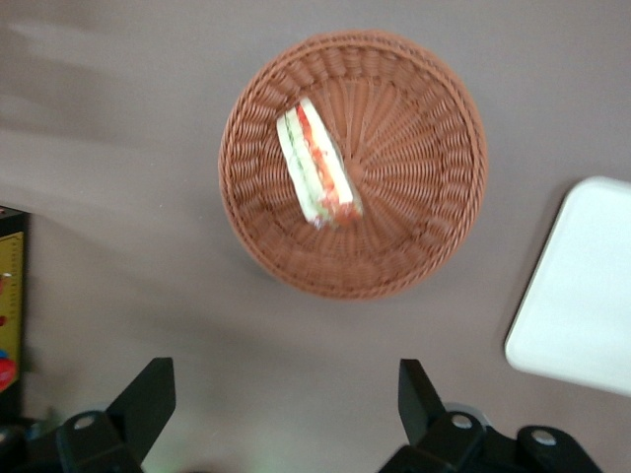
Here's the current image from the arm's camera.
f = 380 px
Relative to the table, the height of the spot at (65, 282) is 0 mm.
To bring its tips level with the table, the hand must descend 336 mm.
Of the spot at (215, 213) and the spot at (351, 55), the spot at (215, 213) is lower.
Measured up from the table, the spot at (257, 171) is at 16 mm.
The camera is 479 mm above the table.
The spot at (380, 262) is 25 mm above the table.
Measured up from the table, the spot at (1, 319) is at 46 mm.
